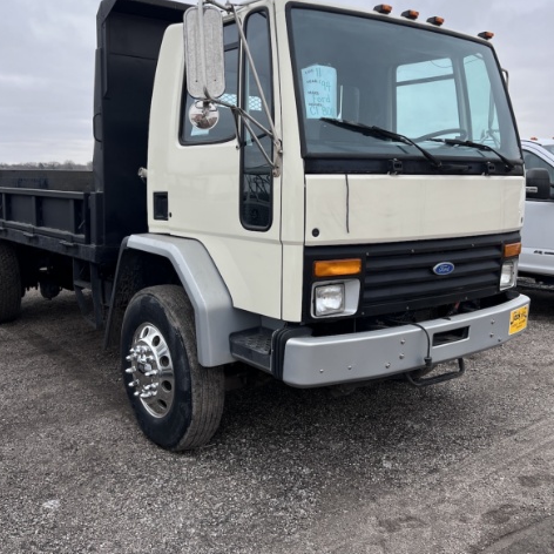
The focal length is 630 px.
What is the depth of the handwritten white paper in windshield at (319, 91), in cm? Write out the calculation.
Edge pixels: (315, 64), (318, 119)
Physical size ≈ 26.9 cm
Size in pixels = √((318 - 315)² + (119 - 64)²) = 55 px
Depth = focal length × physical size / size in pixels = 630 × 26.9 / 55 = 308.1 cm
